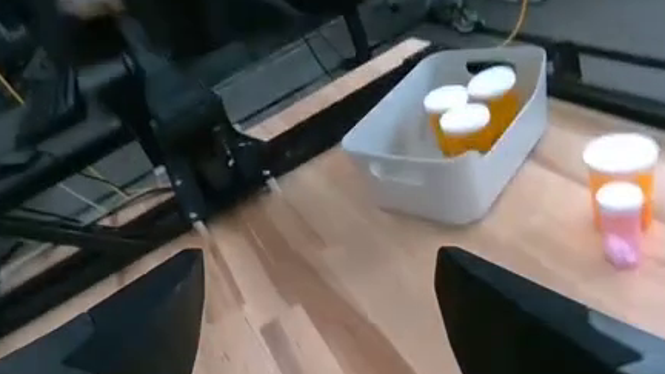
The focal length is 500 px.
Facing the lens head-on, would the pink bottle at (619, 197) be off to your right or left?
Left.
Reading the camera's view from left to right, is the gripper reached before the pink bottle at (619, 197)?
Yes.
